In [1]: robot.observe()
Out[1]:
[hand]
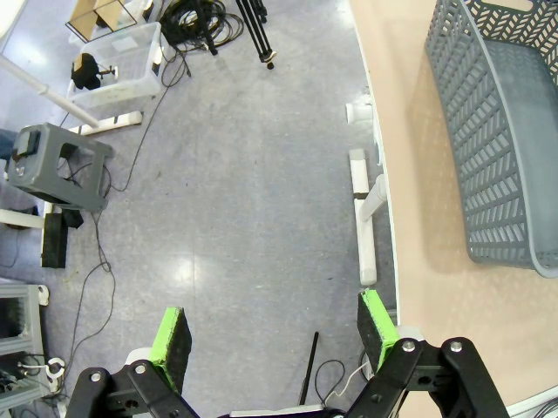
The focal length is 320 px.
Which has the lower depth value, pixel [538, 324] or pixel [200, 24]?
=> pixel [538, 324]
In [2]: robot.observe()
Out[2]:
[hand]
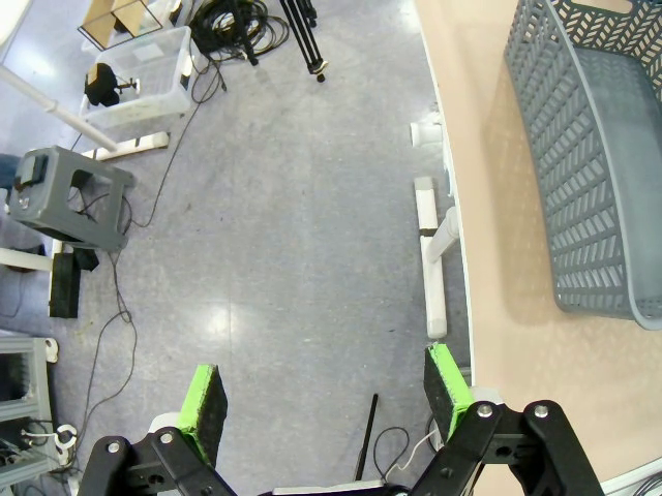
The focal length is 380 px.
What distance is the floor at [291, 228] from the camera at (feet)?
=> approx. 4.1 feet
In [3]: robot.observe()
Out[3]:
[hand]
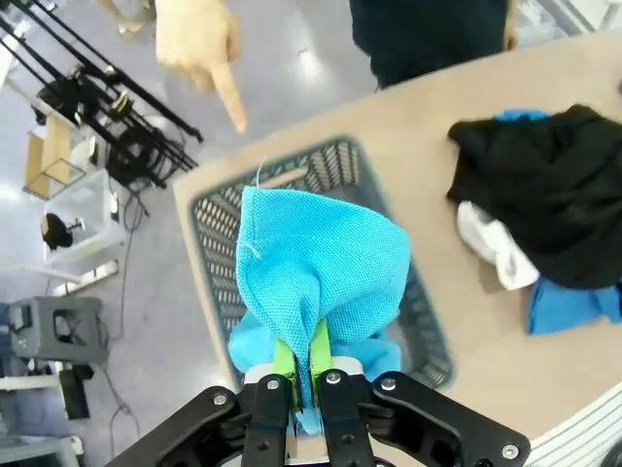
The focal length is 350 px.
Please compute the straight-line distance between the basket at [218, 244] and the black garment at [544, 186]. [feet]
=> approx. 1.4 feet
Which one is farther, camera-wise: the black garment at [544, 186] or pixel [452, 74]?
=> pixel [452, 74]
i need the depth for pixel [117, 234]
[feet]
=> approx. 5.1 feet
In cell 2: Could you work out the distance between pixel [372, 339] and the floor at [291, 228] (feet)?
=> approx. 1.5 feet
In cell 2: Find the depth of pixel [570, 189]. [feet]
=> approx. 0.8 feet
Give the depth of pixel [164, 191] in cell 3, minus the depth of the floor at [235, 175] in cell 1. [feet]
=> 1.2 feet
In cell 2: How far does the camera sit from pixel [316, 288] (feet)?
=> approx. 3.9 feet
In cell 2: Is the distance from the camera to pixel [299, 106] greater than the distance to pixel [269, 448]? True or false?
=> true
